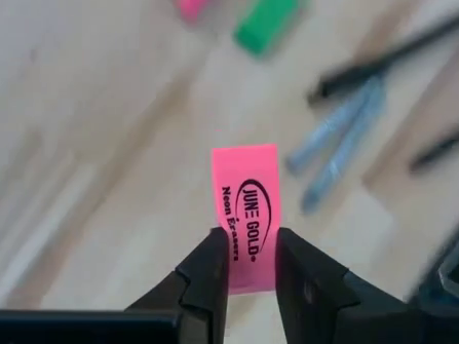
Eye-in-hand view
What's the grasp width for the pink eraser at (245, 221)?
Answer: 1.8 centimetres
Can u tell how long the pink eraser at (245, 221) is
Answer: 4.5 centimetres
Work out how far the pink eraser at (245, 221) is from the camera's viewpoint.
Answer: 9.9 centimetres
